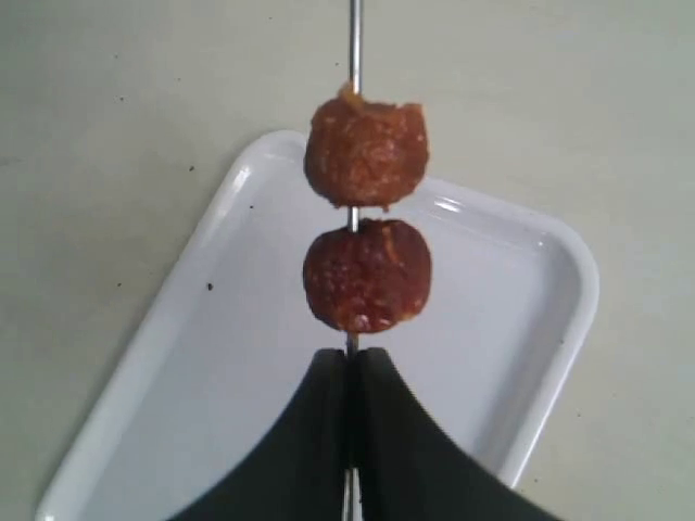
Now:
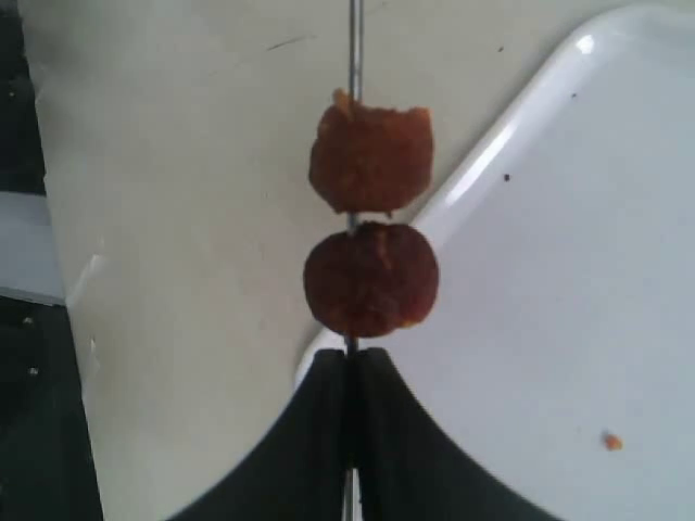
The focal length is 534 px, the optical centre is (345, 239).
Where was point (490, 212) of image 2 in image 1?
[198, 322]
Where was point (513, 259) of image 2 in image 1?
[220, 365]
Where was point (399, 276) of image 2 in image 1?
moved
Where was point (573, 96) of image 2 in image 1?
[251, 207]
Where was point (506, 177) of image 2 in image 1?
[209, 286]
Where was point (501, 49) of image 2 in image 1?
[191, 168]
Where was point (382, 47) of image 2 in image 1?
[88, 169]
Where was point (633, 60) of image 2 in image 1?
[288, 174]
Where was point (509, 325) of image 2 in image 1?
[224, 429]
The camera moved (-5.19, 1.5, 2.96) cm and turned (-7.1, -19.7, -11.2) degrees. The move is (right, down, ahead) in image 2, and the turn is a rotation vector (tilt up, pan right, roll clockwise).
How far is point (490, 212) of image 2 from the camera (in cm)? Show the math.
Same point in image 1: (198, 322)
Lens distortion: small
Corrected for the turn = (198, 322) rotated by (7.1, 19.7, 11.2) degrees = (379, 242)
Disparity in x = 379 - 490 = -111 px
Pixels from centre = 379 - 345 = 34 px
Depth = (focal length * move right - pixels from centre * move ahead) / disparity = (534 * (-5.19) - 34 * 2.96) / (-111) = (-2771.46 - 100.64) / (-111) = -2872.1 / (-111) = 25.9 cm
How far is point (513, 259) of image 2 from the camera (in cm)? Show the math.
Same point in image 1: (220, 365)
Lens distortion: small
Corrected for the turn = (220, 365) rotated by (7.1, 19.7, 11.2) degrees = (391, 287)
Disparity in x = 391 - 513 = -122 px
Pixels from centre = 391 - 345 = 46 px
Depth = (focal length * move right - pixels from centre * move ahead) / disparity = (534 * (-5.19) - 46 * 2.96) / (-122) = (-2771.46 - 136.16) / (-122) = -2907.62 / (-122) = 23.8 cm
